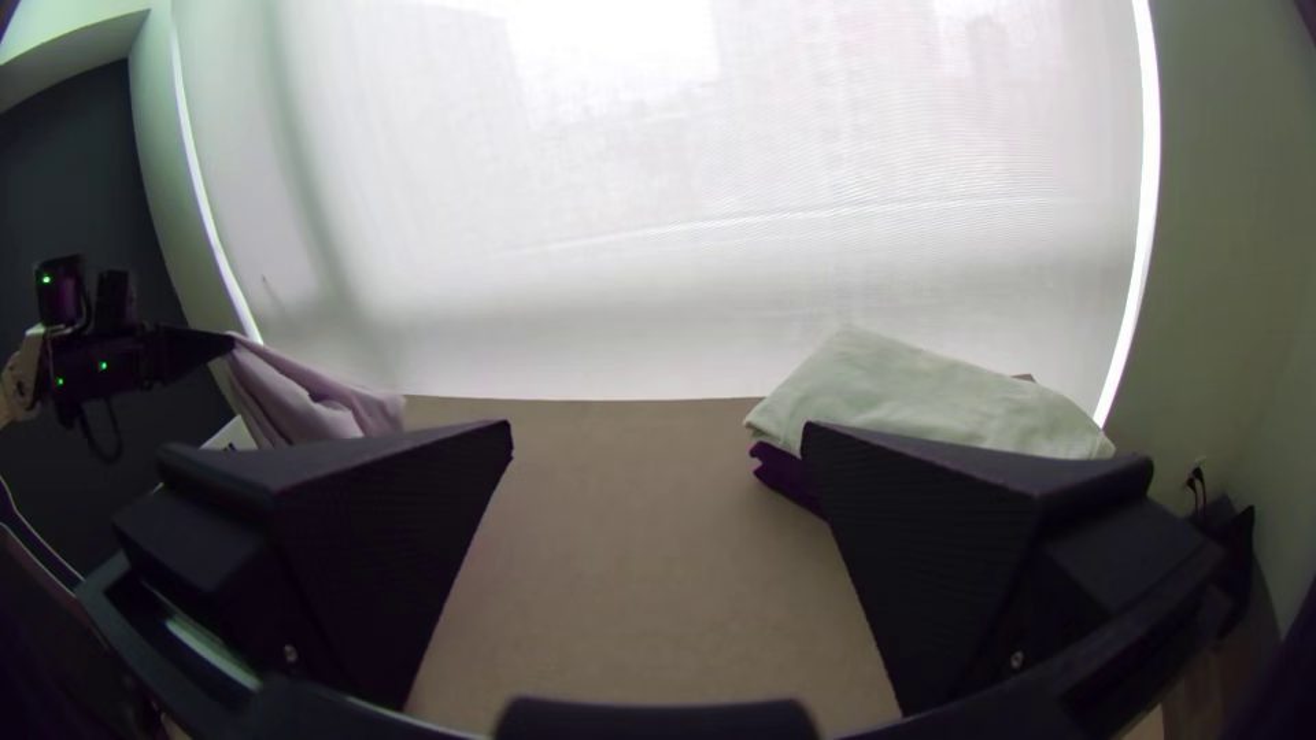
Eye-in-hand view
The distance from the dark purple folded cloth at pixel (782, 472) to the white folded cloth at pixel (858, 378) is 113 mm.
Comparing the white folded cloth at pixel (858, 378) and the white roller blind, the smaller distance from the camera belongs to the white folded cloth.
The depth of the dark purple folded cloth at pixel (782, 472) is 417 mm.
